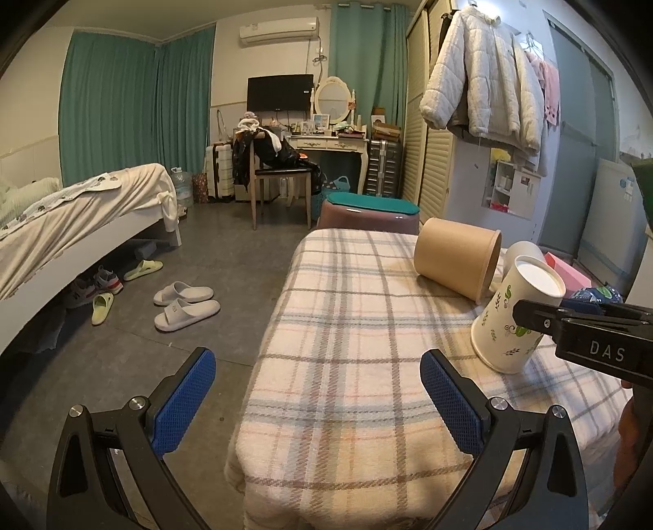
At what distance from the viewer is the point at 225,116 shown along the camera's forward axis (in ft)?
7.767

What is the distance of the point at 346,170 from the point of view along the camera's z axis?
230.4cm

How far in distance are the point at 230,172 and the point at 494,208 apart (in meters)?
2.365

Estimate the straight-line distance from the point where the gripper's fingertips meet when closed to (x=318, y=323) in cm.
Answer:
8.5

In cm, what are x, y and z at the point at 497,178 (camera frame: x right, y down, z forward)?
(101.1, -56.2, 106.3)

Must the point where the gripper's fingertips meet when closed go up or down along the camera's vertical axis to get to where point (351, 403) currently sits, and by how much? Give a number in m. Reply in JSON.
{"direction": "down", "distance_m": 0.046}

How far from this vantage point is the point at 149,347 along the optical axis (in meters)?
0.771

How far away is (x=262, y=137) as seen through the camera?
146.8cm

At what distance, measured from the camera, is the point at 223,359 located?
2.538 ft

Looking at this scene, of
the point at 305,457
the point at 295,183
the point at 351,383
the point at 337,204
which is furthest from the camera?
the point at 295,183

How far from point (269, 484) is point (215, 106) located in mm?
3333

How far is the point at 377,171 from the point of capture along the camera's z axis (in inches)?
82.24

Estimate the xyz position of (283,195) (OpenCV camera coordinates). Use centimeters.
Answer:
(-37.6, -90.8, 262.5)

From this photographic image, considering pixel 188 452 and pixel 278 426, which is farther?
pixel 188 452

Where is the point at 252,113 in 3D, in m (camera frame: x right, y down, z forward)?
(-0.683, -1.726, 2.150)

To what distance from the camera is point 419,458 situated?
11.0 centimetres

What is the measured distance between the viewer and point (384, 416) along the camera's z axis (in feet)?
0.453

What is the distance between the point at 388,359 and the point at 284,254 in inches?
52.18

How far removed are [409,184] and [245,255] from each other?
60.99 inches

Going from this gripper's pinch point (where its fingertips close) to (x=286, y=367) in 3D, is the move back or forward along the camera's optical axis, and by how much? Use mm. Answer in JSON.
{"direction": "forward", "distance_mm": 41}

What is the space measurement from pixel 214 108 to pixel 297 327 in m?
3.219

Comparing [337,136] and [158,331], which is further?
[337,136]

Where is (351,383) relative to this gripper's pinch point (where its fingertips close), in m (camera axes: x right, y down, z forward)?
(0.024, 0.038, 0.032)

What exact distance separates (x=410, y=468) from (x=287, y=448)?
0.072m

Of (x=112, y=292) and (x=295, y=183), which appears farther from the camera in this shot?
(x=295, y=183)

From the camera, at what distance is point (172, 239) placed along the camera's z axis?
4.847 ft

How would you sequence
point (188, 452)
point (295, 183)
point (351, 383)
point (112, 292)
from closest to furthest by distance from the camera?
point (351, 383) → point (188, 452) → point (112, 292) → point (295, 183)
